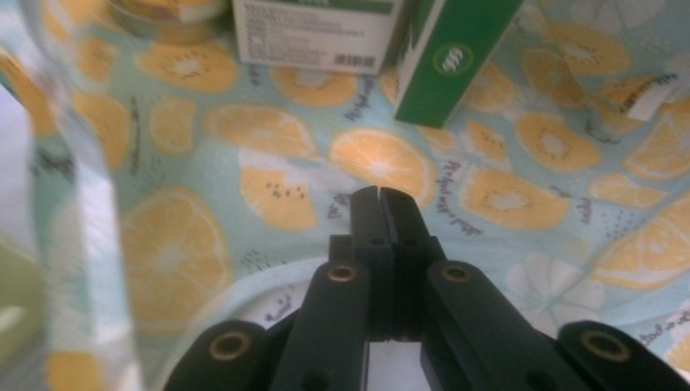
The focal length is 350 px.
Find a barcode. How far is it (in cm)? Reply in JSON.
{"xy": [355, 61], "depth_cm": 18.1}
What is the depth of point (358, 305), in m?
0.065
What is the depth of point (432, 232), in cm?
16.1
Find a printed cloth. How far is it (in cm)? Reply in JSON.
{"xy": [204, 147], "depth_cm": 15.8}
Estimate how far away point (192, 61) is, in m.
0.176
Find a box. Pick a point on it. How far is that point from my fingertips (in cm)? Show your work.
Where the fingertips would meet: at (375, 219), depth ≈ 11.4 cm
Box: at (448, 56), depth ≈ 14.9 cm
Forward = object depth - fingertip depth = 14.9 - 11.4 = 3.5 cm
Right of the fingertips ≈ 3.4 cm
Down from the fingertips ≈ -6.6 cm
Straight-line distance = sqrt(forward^2 + right^2 + down^2) = sqrt(3.5^2 + 3.4^2 + (-6.6)^2) = 8.2 cm
